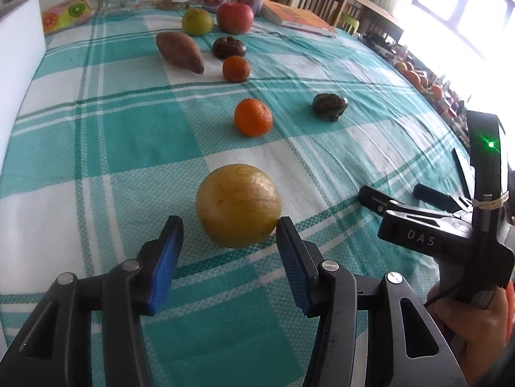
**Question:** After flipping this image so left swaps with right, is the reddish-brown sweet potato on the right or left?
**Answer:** right

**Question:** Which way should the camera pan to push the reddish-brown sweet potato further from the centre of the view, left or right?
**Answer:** right

